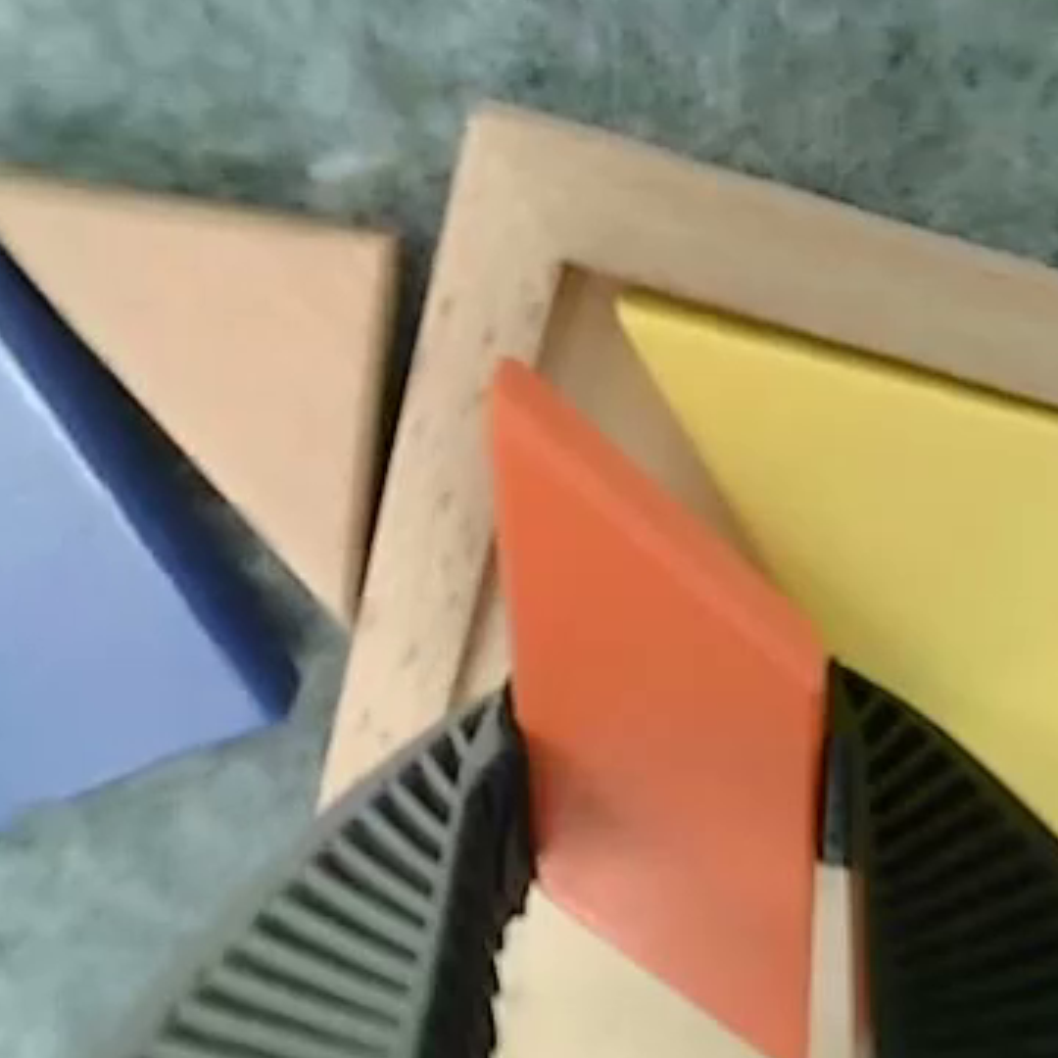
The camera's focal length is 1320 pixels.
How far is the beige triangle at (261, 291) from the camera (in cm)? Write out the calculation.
Actual span ~ 2.2 cm
Endpoints: (142, 400), (333, 226)
Span in pixels = sqrt((333 - 142)**2 + (400 - 226)**2) = 258 px
Distance = focal length * actual span / span in pixels = 1320 * 2.2 / 258 = 11.3 cm
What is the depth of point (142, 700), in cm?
11.7
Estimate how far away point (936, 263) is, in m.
0.106
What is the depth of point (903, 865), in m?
0.098
